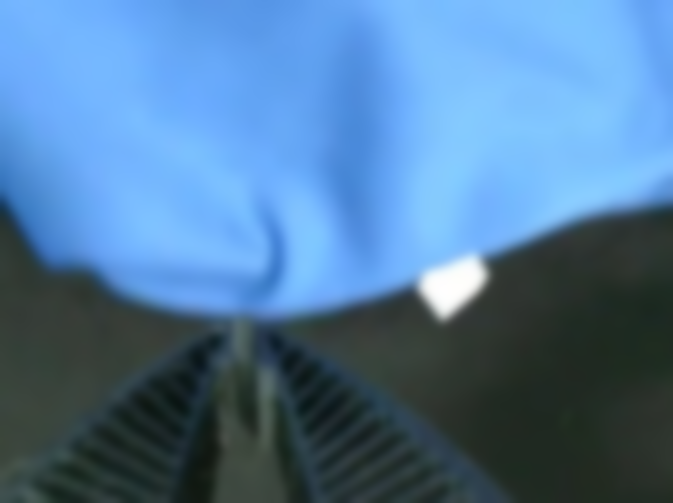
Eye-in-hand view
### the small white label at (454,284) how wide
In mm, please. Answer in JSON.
{"estimate_mm": 11}

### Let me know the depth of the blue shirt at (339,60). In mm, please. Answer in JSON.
{"estimate_mm": 172}

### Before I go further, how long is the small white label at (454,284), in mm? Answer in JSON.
{"estimate_mm": 17}

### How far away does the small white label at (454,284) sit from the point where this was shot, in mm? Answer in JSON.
{"estimate_mm": 190}

